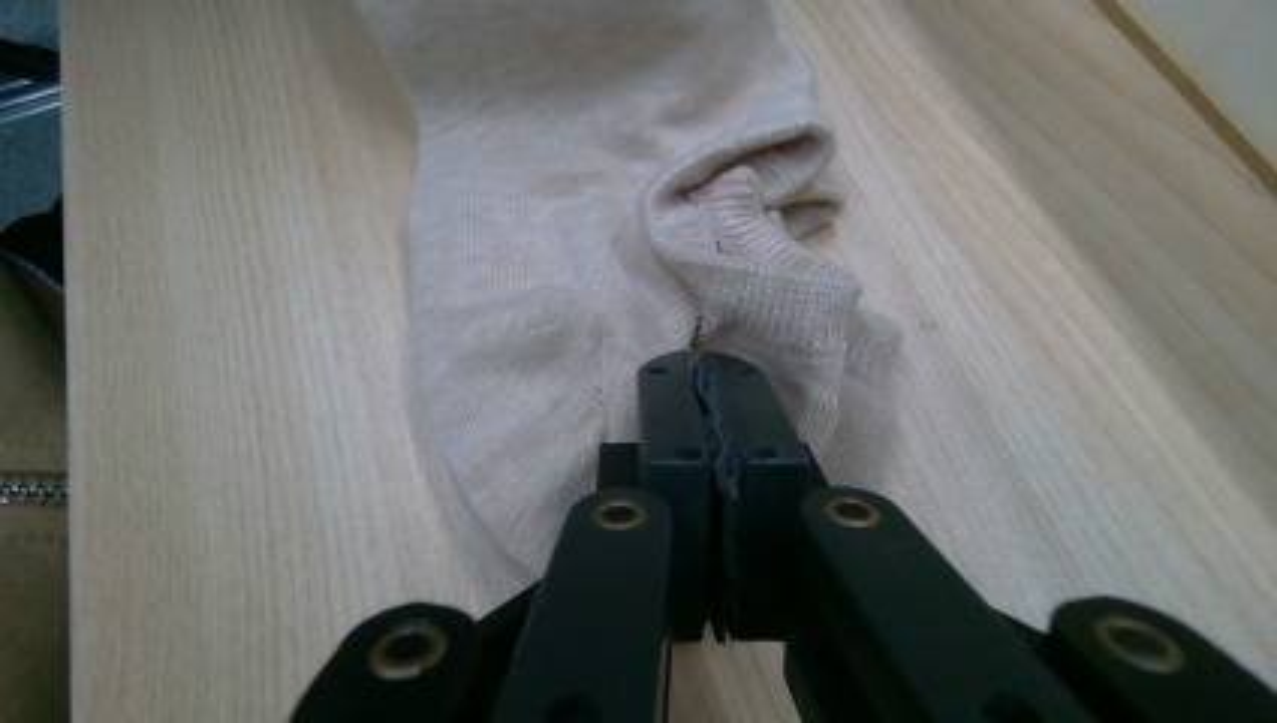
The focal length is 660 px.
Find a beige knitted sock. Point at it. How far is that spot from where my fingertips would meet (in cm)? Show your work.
Where the fingertips would meet: pixel (689, 399), depth ≈ 11.2 cm
Beige knitted sock: pixel (621, 197), depth ≈ 12.0 cm
Ahead = object depth − fingertip depth = 12.0 − 11.2 = 0.8 cm
Right of the fingertips ≈ -1.2 cm
Down from the fingertips ≈ -3.7 cm
Total distance = √(ahead² + right² + down²) = √(0.8² + (-1.2)² + (-3.7)²) = 4.0 cm
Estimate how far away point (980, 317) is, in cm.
12.1
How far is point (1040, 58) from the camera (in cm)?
14.6
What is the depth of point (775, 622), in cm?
7.3
